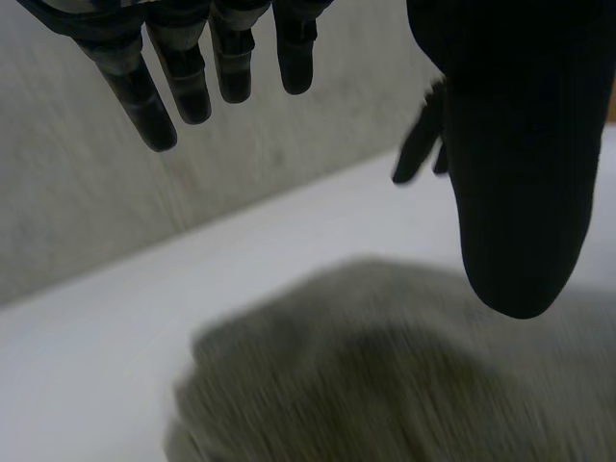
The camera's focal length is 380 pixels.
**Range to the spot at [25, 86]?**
About 0.512 metres

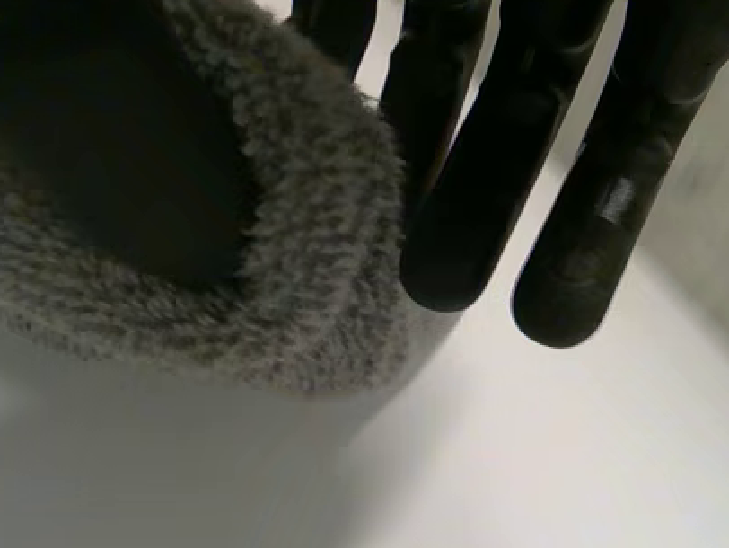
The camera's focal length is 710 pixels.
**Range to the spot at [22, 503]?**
About 0.229 metres

